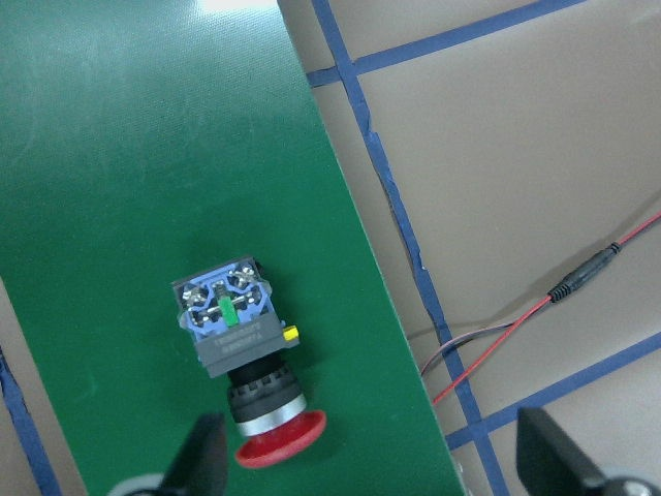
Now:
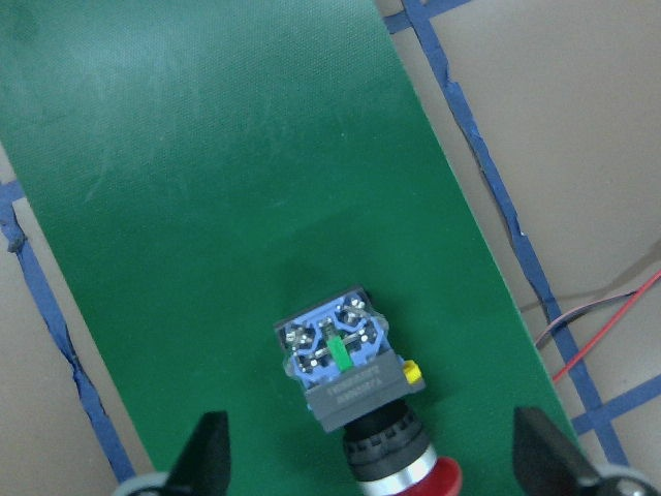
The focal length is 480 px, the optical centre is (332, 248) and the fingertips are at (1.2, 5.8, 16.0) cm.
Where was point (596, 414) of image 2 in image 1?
[476, 428]
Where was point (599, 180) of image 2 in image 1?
[492, 228]
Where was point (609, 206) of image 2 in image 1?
[498, 250]
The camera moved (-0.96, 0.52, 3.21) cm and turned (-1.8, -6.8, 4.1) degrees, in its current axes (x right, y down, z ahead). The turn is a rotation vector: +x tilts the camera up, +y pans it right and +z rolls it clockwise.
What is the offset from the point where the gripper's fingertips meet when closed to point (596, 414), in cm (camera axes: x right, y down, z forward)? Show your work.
In image 1: (476, 428)
Lens distortion: small
With the camera's turn undone = (476, 428) rotated by (1.8, 6.8, -4.1) degrees = (551, 406)
Disparity in x = 551 - 596 = -45 px
Pixels from centre = 551 - 332 = 219 px
Depth = (focal length × move right - pixels from centre × move ahead) / disparity = (480 × (-0.96) - 219 × 3.21) / (-45) = (-460.8 - 702.99) / (-45) = -1163.79 / (-45) = 25.9 cm
Right of the camera = (x - centre x) × depth / focal length = (596 - 332) × 25.9 / 480 = 14.2 cm
Down from the camera = (y - centre y) × depth / focal length = (414 - 248) × 25.9 / 480 = 9.0 cm
Offset = (right, down, depth) - fingertips = (14.2, 9.0, 25.9) - (1.2, 5.8, 16.0) = (13.0, 3.2, 9.9) cm
Between the fingers? no
